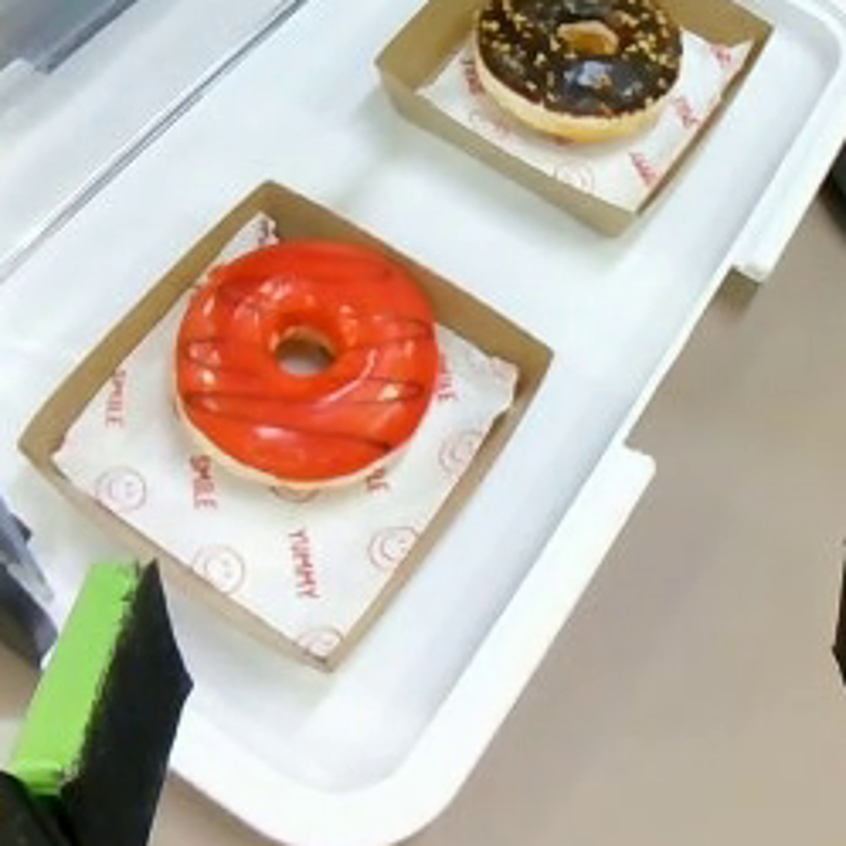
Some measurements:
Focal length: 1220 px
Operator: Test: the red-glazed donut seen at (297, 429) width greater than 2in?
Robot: Yes.
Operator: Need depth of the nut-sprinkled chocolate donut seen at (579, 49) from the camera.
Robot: It's 21.3in away.
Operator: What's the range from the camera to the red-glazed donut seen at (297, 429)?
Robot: Its depth is about 16.2in.
